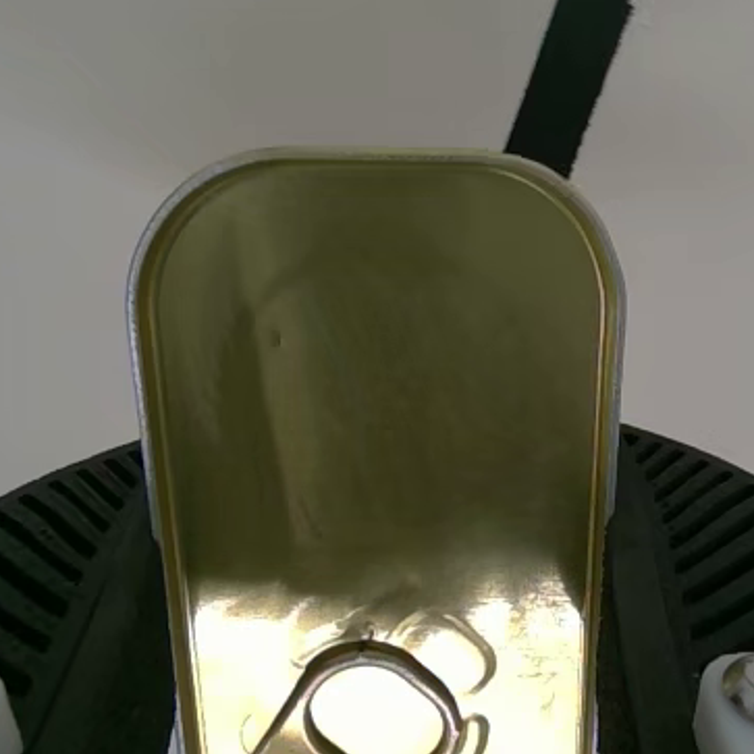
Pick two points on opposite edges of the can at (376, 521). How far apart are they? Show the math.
Actual size: about 5.3 cm
Opposite edges: (152, 521), (605, 521)
Apparent size = 605 - 152 = 453 px
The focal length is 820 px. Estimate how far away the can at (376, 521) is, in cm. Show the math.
Distance = focal length * actual size / apparent size = 820 * 5.3 / 453 = 9.6 cm
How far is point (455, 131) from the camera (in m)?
0.211
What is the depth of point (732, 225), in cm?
22.4
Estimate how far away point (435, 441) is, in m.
0.096
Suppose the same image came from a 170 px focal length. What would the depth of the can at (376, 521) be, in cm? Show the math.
Distance = focal length * actual size / apparent size = 170 * 5.3 / 453 = 2.0 cm
